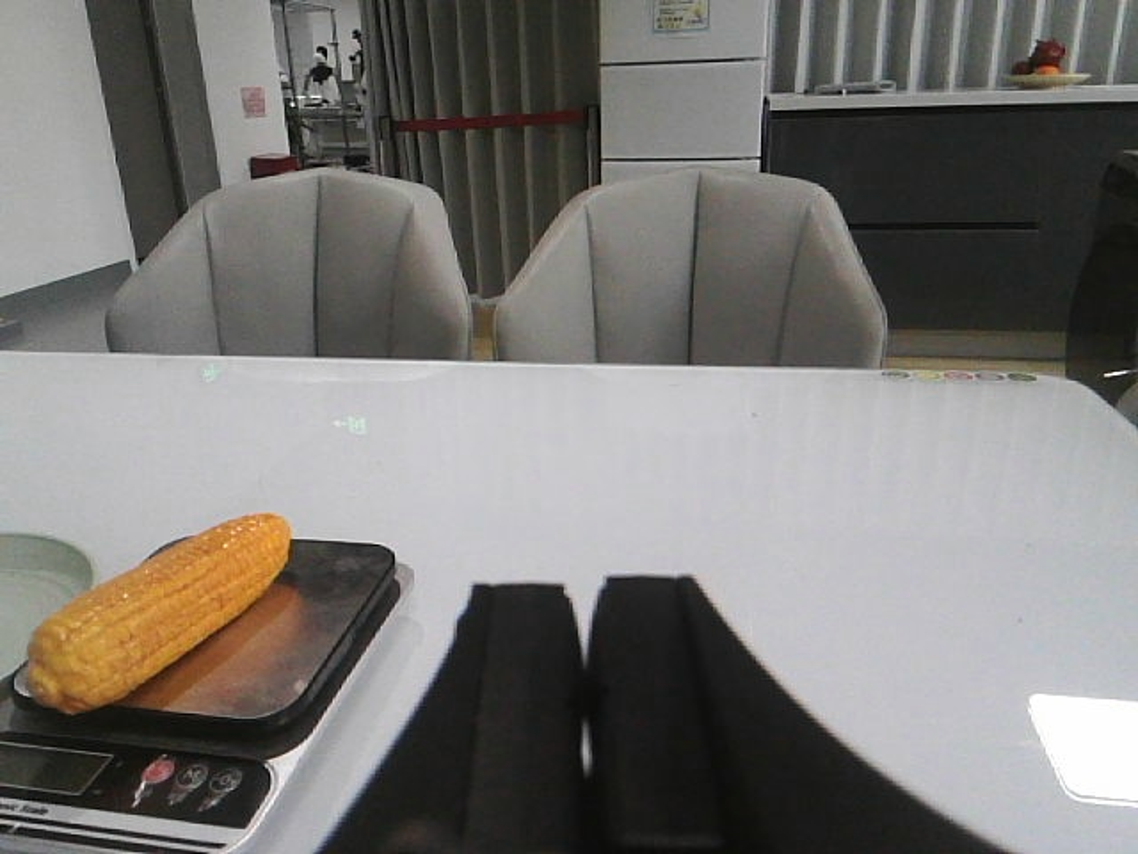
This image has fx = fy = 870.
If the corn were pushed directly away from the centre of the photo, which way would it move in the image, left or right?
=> left
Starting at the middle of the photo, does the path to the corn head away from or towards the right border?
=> away from
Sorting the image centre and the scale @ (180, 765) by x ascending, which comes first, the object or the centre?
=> the object
